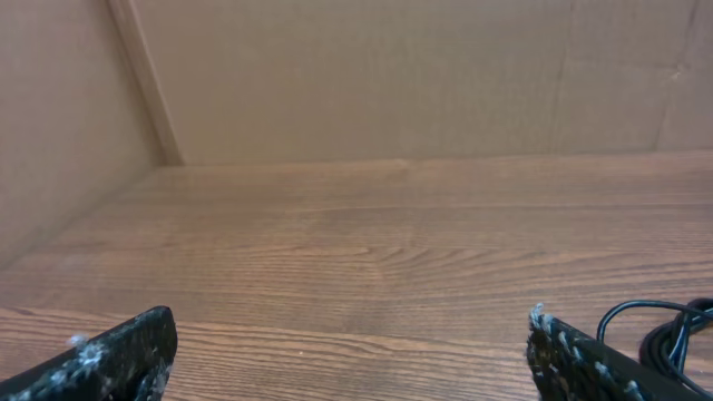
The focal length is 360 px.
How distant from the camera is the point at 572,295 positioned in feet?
1.02

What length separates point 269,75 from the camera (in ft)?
1.93

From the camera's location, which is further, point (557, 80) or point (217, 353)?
point (557, 80)

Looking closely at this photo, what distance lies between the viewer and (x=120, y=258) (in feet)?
1.48

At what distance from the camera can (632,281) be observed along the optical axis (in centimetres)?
31.8

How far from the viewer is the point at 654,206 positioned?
0.41m

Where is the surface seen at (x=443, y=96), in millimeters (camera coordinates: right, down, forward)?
(132, -161, 553)

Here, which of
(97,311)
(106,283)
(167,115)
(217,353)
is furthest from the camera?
(167,115)

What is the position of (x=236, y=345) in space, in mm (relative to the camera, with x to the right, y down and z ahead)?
(-105, 124, 311)

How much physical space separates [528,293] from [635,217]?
0.18m

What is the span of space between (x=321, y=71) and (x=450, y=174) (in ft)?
0.84

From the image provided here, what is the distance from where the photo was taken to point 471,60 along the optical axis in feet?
1.71

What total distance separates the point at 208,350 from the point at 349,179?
0.32 meters

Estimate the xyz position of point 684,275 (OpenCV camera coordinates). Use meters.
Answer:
(0.289, 0.065, 0.317)

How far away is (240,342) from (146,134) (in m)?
0.55

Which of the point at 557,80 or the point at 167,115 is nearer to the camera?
the point at 557,80

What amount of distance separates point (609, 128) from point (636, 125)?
0.115 feet

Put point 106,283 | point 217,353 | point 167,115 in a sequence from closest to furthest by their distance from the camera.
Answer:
point 217,353, point 106,283, point 167,115

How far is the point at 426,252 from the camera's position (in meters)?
0.39

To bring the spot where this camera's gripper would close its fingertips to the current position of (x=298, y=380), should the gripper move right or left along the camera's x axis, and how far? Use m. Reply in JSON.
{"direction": "left", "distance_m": 0.045}

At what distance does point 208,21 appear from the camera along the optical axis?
1.852ft

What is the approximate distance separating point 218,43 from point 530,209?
0.53 meters

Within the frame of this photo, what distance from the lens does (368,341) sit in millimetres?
298

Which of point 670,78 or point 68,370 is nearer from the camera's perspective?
point 68,370

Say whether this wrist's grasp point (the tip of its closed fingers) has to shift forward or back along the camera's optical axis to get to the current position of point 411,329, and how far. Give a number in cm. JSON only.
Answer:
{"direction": "forward", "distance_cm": 20.9}

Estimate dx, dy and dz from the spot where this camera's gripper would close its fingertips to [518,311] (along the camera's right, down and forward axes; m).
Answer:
(0.137, 0.059, 0.210)

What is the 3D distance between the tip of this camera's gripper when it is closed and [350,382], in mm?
200
